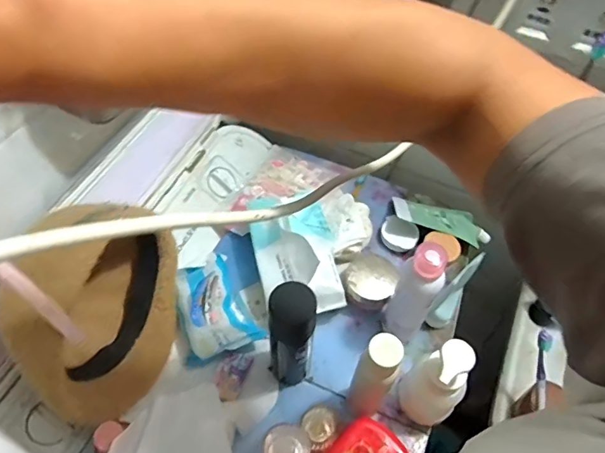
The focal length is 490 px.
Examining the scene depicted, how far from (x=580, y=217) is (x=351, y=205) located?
1.845 feet

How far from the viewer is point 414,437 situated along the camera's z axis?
61.3 cm

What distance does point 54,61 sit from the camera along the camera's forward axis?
0.195 meters

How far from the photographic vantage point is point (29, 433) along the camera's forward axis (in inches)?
23.00

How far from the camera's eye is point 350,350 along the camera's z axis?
26.56 inches

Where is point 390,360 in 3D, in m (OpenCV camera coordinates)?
(0.087, 0.133, 0.480)

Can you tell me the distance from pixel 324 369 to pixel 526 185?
48.9 cm

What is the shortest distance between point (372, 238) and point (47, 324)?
469mm

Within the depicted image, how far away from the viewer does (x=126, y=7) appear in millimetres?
205

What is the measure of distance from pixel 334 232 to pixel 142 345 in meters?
0.314

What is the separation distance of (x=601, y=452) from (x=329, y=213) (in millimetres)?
555

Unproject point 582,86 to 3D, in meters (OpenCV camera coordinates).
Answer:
(0.143, -0.071, 0.244)

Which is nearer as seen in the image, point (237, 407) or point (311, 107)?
point (311, 107)

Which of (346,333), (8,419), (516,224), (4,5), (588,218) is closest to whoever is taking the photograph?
(4,5)

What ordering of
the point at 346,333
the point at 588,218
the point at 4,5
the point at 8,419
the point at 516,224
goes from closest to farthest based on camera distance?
the point at 4,5, the point at 588,218, the point at 516,224, the point at 8,419, the point at 346,333

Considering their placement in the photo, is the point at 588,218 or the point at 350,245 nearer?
the point at 588,218

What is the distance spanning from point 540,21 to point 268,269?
0.451 meters

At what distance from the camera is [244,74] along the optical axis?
0.726ft

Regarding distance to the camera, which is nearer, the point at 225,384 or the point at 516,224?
the point at 516,224

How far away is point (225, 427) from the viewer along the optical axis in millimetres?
581

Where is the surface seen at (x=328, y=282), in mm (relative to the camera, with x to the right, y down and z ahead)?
(35, 75, 651)

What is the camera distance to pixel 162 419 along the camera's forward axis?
554 millimetres

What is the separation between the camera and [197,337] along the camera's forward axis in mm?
630
